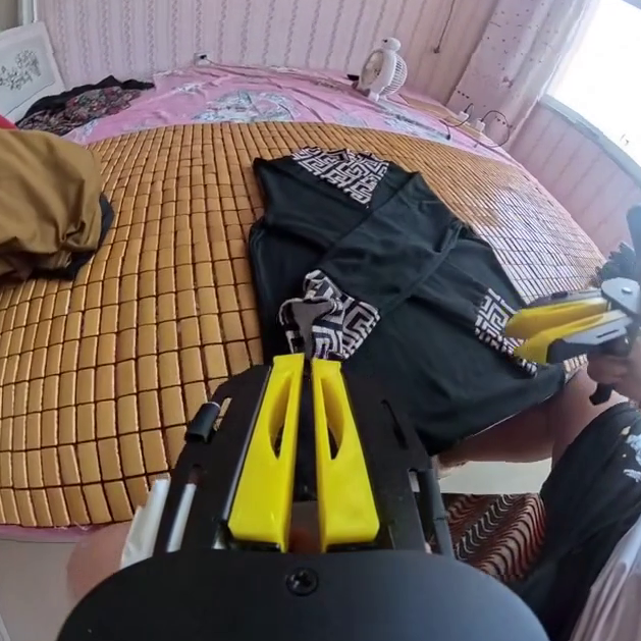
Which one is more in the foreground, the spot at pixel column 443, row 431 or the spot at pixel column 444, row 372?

spot at pixel column 443, row 431

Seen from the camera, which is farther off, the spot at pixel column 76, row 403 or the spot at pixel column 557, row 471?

spot at pixel column 557, row 471

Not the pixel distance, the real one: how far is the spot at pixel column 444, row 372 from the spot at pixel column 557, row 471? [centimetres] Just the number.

27.7

